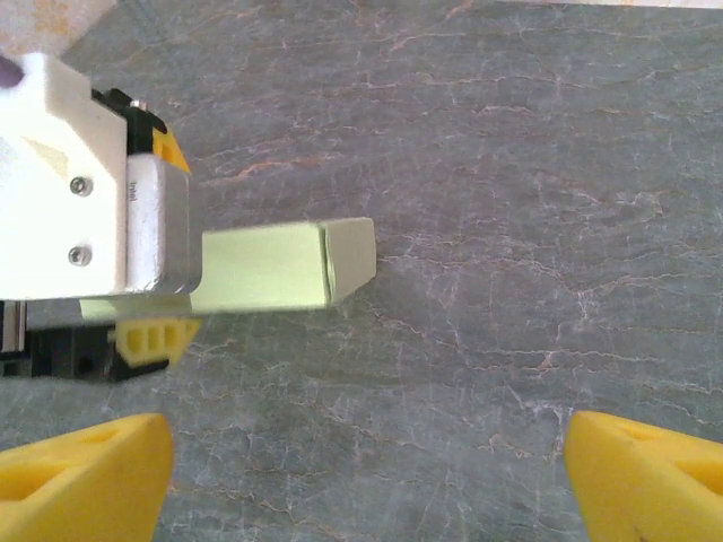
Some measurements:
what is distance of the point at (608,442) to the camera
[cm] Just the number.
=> 8
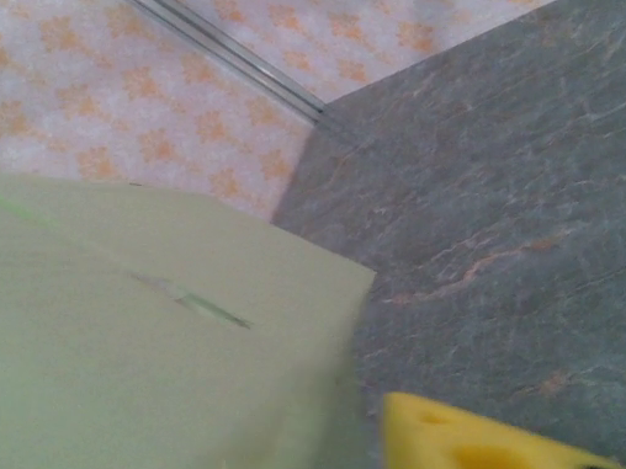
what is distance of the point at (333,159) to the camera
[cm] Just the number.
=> 70
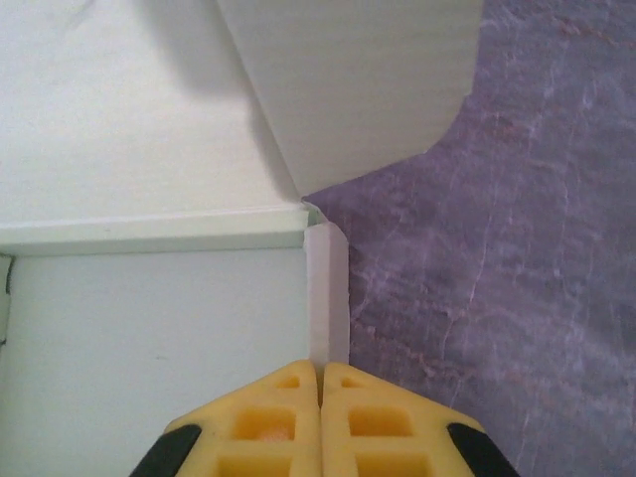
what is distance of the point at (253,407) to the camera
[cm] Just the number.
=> 7
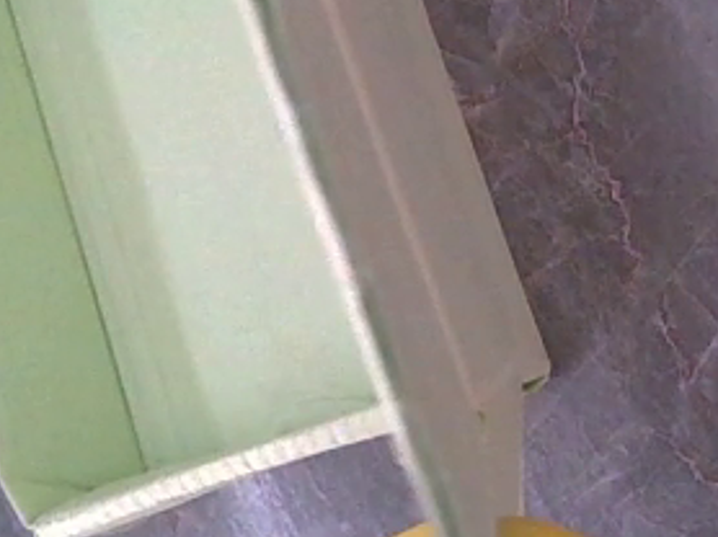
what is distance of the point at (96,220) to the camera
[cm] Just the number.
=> 24
